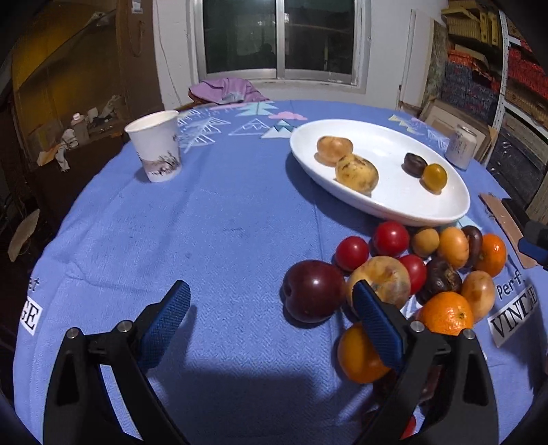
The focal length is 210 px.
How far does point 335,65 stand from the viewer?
112.3cm

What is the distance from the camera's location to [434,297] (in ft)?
0.349

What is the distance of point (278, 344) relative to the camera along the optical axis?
11.7 centimetres

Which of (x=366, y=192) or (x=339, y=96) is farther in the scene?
(x=339, y=96)

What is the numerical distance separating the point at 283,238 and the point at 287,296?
66 mm

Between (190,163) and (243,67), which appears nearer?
(190,163)

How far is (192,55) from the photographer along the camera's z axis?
37.99 inches

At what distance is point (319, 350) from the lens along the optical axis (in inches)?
4.46

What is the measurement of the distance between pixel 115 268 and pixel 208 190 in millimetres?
133

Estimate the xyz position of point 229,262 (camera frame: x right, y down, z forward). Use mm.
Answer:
(-33, 29, 163)

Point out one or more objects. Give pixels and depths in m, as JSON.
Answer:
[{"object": "tabletop", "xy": [212, 219], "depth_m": 0.198}]

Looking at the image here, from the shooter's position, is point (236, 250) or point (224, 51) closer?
point (236, 250)

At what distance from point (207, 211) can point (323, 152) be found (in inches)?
6.05

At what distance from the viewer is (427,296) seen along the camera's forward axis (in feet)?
0.402

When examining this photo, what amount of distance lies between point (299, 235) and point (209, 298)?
0.302 ft

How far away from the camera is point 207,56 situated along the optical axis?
1059 mm

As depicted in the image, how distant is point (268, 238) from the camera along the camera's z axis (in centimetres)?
18.1

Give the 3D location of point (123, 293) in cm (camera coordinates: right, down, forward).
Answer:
(-12.0, 5.5, 13.5)
